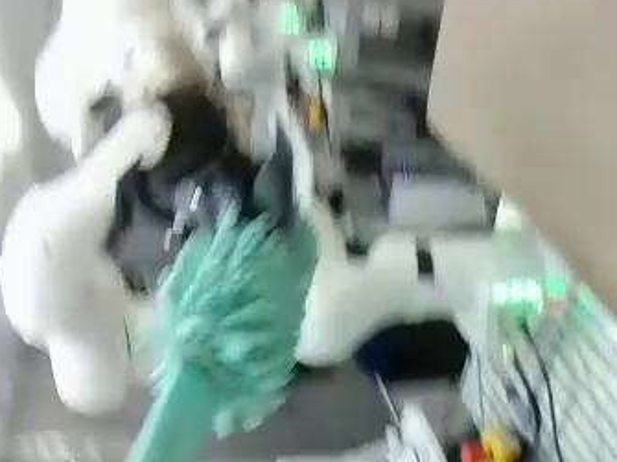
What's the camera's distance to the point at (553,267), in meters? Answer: 0.907 meters, roughly.
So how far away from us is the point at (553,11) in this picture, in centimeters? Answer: Approximately 67.4 centimeters.
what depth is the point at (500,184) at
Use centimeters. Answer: Approximately 79.9 centimeters.
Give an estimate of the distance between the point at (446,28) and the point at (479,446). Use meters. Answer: 0.657 meters
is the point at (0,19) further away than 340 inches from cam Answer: No.
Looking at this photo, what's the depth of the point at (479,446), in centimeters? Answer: Looks like 99.2 centimeters.
